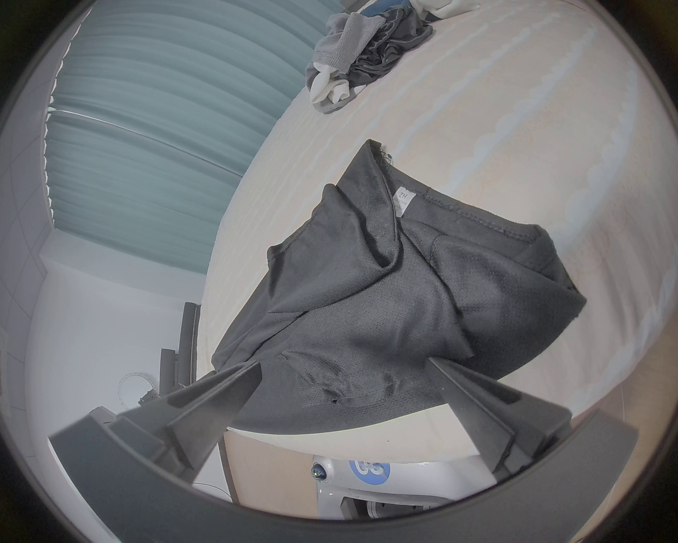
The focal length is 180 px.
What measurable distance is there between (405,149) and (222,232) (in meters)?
1.176

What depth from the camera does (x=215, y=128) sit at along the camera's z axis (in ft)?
3.422

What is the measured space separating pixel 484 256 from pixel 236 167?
73.81 inches

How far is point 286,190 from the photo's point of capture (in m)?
0.329

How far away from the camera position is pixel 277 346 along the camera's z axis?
200 mm

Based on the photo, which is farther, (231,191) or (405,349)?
(231,191)

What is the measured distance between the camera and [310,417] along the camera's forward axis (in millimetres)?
140

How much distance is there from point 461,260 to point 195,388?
136mm

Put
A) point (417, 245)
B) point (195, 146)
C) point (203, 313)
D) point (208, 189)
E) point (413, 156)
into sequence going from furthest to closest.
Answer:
1. point (208, 189)
2. point (195, 146)
3. point (203, 313)
4. point (413, 156)
5. point (417, 245)

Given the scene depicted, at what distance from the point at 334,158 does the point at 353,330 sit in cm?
22.4

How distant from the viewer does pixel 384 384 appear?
3.98 inches

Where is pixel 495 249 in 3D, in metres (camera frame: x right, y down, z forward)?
(0.082, -0.012, 0.078)

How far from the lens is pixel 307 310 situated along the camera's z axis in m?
0.174

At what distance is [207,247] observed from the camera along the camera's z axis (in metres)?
1.976

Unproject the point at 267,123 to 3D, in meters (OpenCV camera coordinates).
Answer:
(-0.568, -1.182, 1.154)

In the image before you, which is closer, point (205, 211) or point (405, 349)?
point (405, 349)

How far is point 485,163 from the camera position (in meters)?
0.092

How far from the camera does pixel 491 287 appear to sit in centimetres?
7.4

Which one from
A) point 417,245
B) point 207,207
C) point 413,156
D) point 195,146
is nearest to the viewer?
point 417,245

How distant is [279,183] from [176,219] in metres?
1.995

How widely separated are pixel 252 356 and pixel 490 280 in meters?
0.299

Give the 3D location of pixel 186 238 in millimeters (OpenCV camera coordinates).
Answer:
(-1777, -394, 1753)

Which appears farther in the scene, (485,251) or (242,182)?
(242,182)
